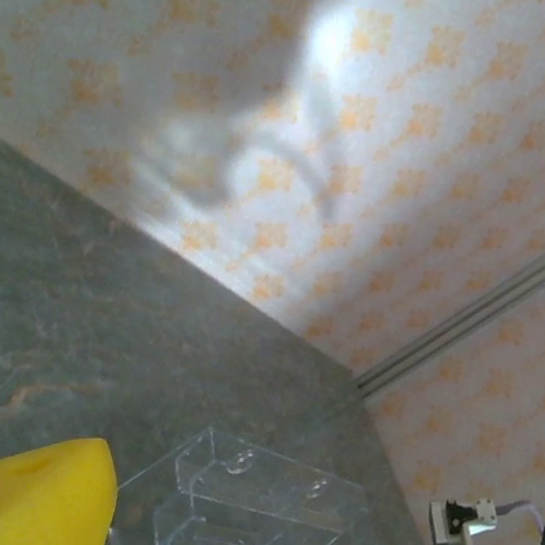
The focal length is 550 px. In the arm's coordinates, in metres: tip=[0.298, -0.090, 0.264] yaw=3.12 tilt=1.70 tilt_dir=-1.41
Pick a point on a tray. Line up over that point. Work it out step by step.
Tray: pixel (237, 506)
Where the gripper would land: left of the image
Offset right in the image ≈ 0.152 m
Offset up in the image ≈ 0.320 m
Image right, in the arm's axes = (cos(yaw), sin(yaw)) = (cos(3.12), sin(3.12)) = (-1.000, 0.022)
Image up, in the arm's axes = (-sin(yaw), cos(yaw)) = (-0.022, -1.000)
Move = offset right * image right + offset up * image up = 0.152 * (-1.000, 0.022) + 0.320 * (-0.022, -1.000) = (-0.159, -0.317) m
New position = tip + move = (0.298, -0.090) + (-0.159, -0.317) = (0.139, -0.407) m
Length of the move = sqrt((-0.159)^2 + (-0.317)^2) = 0.355 m
Lined up before moving (within 0.02 m)? 0.355 >= 0.02, so no
